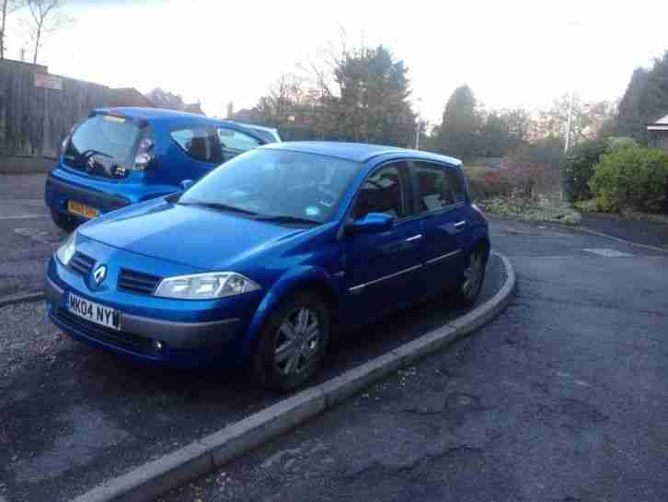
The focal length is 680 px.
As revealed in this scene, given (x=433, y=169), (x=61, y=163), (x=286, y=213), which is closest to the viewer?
(x=286, y=213)

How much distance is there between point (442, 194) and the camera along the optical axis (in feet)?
21.8

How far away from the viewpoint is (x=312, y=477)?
3645 millimetres

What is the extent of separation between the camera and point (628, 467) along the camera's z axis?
13.3 feet

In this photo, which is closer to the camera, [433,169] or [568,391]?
[568,391]

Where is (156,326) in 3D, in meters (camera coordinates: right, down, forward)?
(-1.03, 0.44, 3.96)

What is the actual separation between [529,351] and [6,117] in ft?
45.2

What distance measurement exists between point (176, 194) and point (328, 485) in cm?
307

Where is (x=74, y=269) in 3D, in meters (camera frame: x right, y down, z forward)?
(-1.70, 0.12, 4.46)

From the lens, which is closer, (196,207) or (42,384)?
(42,384)

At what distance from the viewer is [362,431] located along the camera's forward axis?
423 centimetres

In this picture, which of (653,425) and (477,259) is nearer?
(653,425)

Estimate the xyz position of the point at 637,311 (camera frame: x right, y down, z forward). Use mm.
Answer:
(3604, 722, 8078)

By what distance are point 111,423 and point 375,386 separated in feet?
6.24

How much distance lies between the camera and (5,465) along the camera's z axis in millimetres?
3348

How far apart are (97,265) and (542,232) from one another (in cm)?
1289

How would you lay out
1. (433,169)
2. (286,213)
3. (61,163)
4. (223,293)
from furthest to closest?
(61,163) → (433,169) → (286,213) → (223,293)

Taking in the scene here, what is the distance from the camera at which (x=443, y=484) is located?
3.71 meters

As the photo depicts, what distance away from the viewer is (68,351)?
485cm

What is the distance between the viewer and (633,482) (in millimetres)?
3883

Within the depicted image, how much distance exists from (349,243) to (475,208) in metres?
2.84

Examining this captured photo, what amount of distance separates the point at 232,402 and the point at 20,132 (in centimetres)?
1384

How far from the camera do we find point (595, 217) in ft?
65.8
